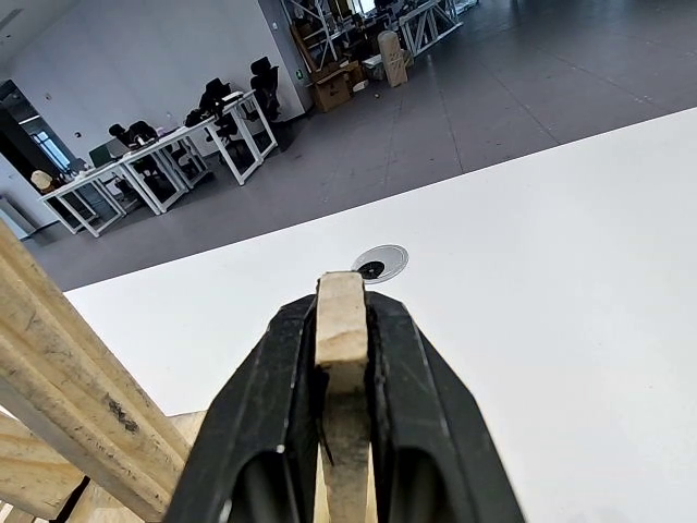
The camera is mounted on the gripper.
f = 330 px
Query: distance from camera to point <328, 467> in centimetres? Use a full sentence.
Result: The distance from the camera to point <328, 467> comes out to 8.4 cm.
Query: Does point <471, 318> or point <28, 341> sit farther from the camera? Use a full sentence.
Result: Depth comparison of point <471, 318> and point <28, 341>: the farther is point <471, 318>.
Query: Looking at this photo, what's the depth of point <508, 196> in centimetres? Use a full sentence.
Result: Point <508, 196> sits 31.4 cm from the camera.
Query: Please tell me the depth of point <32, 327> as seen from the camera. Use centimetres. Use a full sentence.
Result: The z-distance from the camera to point <32, 327> is 11.5 cm.
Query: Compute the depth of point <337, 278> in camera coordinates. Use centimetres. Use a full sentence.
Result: Point <337, 278> is at a depth of 8.5 cm.
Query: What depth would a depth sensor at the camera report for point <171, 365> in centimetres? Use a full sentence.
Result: Along the camera's viewing axis, point <171, 365> is 32.4 cm out.
